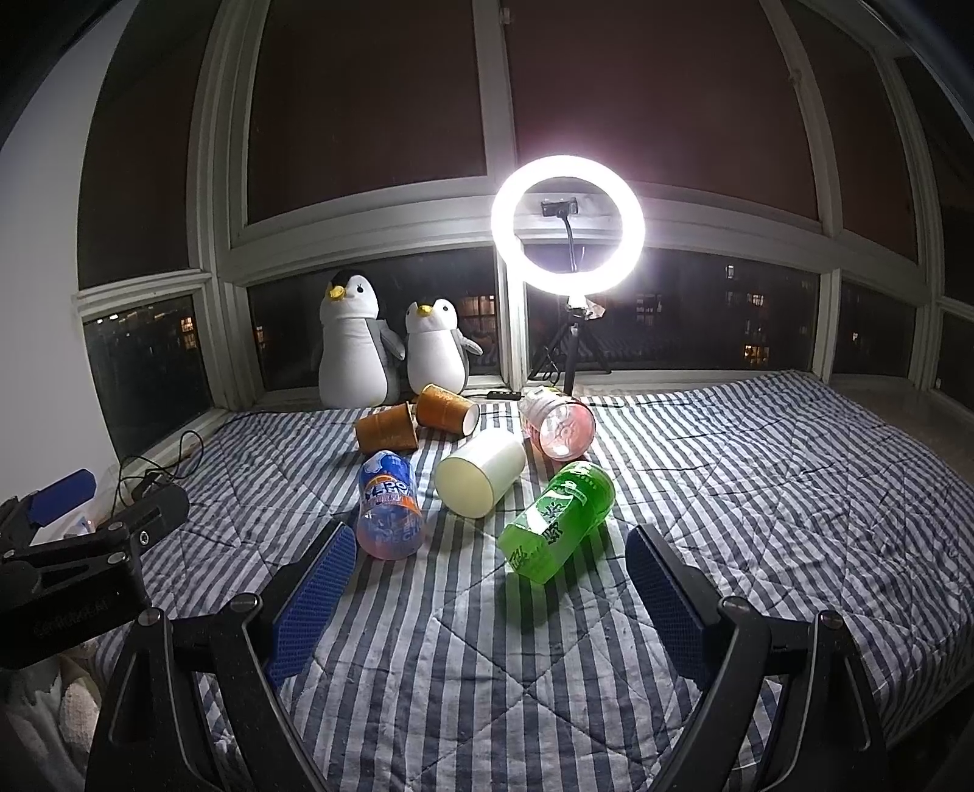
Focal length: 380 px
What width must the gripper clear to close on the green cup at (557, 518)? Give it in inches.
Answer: approximately 2.2 inches
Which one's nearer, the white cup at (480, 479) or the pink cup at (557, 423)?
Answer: the white cup
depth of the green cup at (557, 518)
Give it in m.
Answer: approximately 0.306 metres
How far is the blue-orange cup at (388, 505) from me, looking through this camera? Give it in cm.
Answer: approximately 33.1 centimetres
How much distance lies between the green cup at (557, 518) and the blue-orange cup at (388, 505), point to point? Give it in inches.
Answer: approximately 6.0 inches
